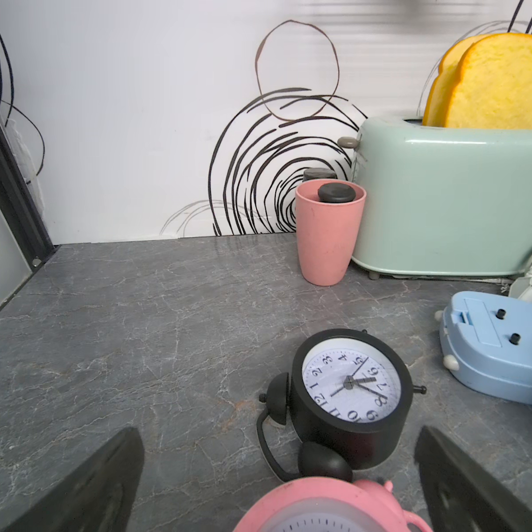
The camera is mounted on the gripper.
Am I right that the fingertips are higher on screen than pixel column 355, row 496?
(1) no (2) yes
(2)

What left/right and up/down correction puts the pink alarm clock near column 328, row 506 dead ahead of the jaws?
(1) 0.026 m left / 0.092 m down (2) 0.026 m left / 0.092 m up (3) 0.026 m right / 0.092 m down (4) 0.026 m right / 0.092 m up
(3)

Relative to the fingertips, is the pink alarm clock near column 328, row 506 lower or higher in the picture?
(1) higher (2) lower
(2)

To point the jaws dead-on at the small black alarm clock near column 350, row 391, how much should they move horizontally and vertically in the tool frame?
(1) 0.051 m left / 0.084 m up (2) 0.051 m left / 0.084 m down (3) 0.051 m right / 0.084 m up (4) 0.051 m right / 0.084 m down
(4)

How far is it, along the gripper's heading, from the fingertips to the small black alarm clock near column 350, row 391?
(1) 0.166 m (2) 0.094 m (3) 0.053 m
(2)

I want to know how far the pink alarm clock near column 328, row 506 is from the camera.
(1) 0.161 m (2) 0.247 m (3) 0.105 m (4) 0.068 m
(1)

